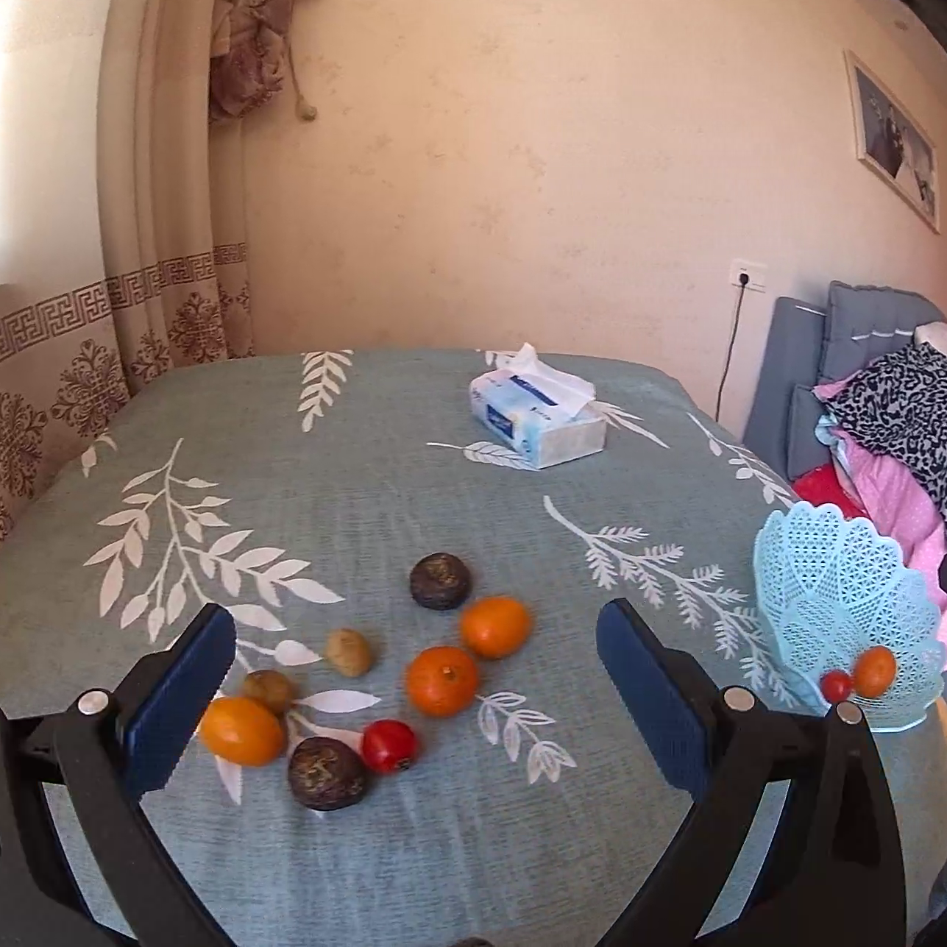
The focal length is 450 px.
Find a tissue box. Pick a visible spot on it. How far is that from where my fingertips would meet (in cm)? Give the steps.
Where the fingertips would meet: pixel (414, 594), depth ≈ 13.1 cm
Tissue box: pixel (512, 407), depth ≈ 43.1 cm
Forward = object depth − fingertip depth = 43.1 − 13.1 = 30.0 cm
Right of the fingertips ≈ 9.5 cm
Down from the fingertips ≈ -10.2 cm
Straight-line distance = √(forward² + right² + down²) = √(30.0² + 9.5² + (-10.2)²) = 33.1 cm
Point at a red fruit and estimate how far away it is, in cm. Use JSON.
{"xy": [389, 749], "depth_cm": 18.8}
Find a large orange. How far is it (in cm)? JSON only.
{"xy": [238, 729], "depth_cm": 18.1}
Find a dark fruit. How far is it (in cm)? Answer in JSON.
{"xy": [328, 775], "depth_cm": 17.3}
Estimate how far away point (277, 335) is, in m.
1.13
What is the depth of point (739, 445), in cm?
46.7
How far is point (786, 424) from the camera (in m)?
1.18
